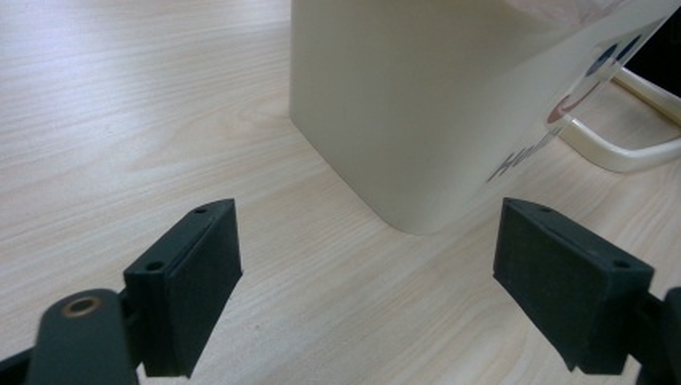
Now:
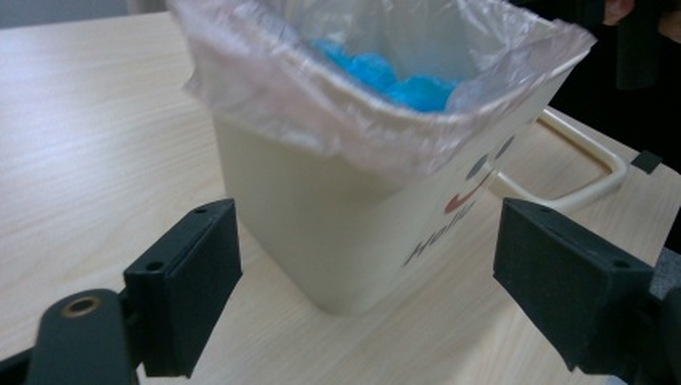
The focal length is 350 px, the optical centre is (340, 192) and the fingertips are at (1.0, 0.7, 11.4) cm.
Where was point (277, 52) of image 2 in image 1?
out of view
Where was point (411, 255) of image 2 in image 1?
[497, 171]
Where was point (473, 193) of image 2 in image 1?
[574, 106]
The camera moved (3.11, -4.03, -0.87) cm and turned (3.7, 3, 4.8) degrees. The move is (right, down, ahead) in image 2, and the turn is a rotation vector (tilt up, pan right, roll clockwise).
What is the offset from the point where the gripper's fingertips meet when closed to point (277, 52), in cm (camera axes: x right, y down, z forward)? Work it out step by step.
Same point in image 1: out of view, so can't triangulate
Depth by eye ~ 10.9 cm
Right of the camera = (x - centre x) * depth / focal length = (277 - 340) * 10.9 / 350 = -2.0 cm
Down from the camera = (y - centre y) * depth / focal length = (52 - 192) * 10.9 / 350 = -4.4 cm
Offset = (right, down, depth) - fingertips = (-2.0, -4.4, 10.9) - (1.0, 0.7, 11.4) = (-3.0, -5.1, -0.5) cm
Between the fingers? no
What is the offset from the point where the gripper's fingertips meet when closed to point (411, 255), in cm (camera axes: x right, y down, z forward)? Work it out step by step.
Same point in image 1: (497, 171)
Lens distortion: small
Without the rotation = (497, 171) rotated by (-3.7, -3, -4.8) degrees = (474, 182)
Parallax in y = 182 - 255 = -73 px
Pixels from centre = 182 - 192 = -10 px
Depth = (focal length * move down - pixels from centre * move ahead) / parallax = (350 * (-4.03) - (-10) * (-0.87)) / (-73) = (-1410.5 - 8.7) / (-73) = -1419.2 / (-73) = 19.4 cm
Right of the camera = (x - centre x) * depth / focal length = (411 - 340) * 19.4 / 350 = 3.9 cm
Down from the camera = (y - centre y) * depth / focal length = (255 - 192) * 19.4 / 350 = 3.5 cm
Offset = (right, down, depth) - fingertips = (3.9, 3.5, 19.4) - (1.0, 0.7, 11.4) = (2.9, 2.8, 8.0) cm
Between the fingers? no
